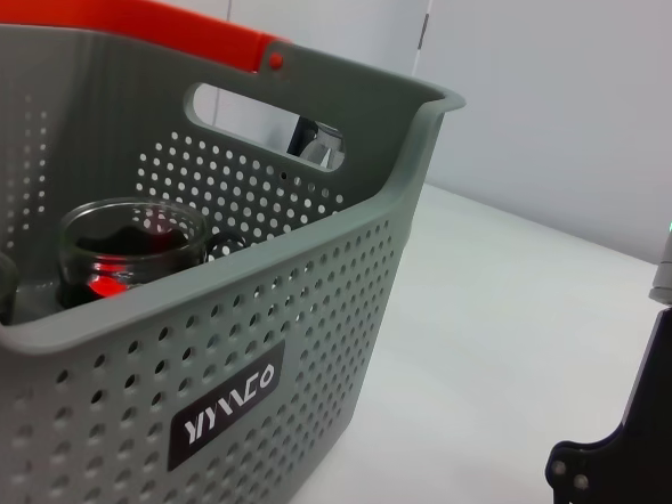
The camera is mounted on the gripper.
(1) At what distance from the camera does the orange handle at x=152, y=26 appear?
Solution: 42.4 centimetres
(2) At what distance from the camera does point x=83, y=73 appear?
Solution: 42.5 centimetres
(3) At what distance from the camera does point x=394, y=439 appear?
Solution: 39.1 centimetres
